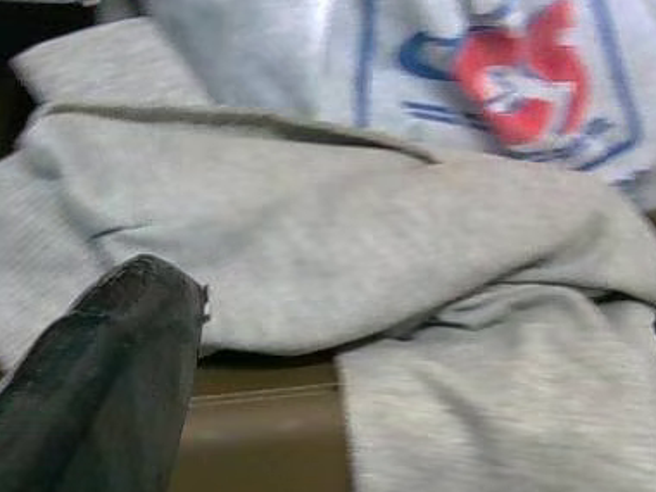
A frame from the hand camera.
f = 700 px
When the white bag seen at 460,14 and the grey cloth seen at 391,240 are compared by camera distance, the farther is the white bag.
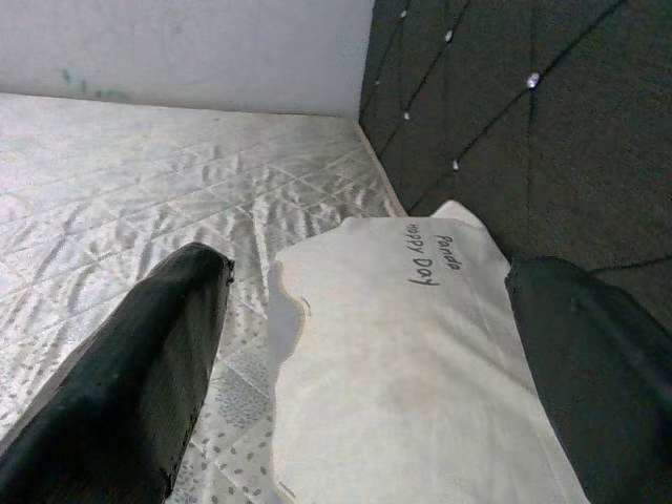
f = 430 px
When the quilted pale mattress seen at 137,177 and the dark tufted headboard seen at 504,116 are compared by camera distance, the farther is the quilted pale mattress.
